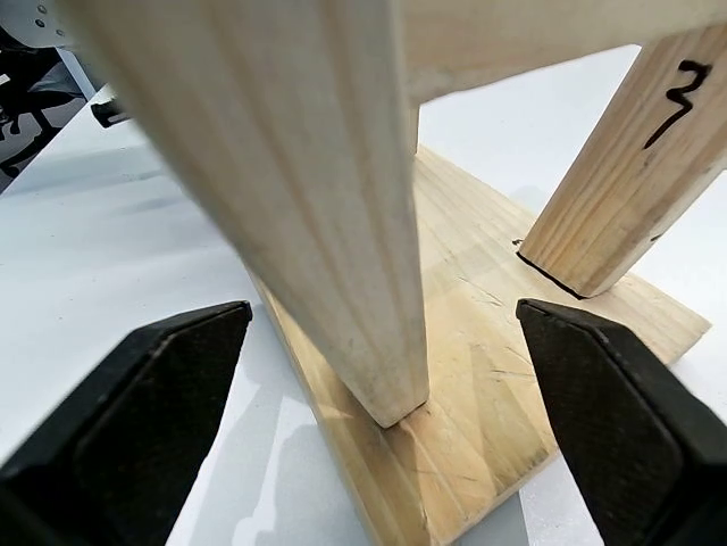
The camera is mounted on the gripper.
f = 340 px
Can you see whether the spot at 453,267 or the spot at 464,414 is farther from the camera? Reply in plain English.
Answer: Ranking the spot at 453,267 and the spot at 464,414 by depth, the farther comes out as the spot at 453,267.
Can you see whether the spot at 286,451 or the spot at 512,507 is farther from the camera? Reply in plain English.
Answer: Ranking the spot at 286,451 and the spot at 512,507 by depth, the farther comes out as the spot at 286,451.
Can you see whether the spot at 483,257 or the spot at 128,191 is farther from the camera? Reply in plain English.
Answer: Ranking the spot at 483,257 and the spot at 128,191 by depth, the farther comes out as the spot at 128,191.
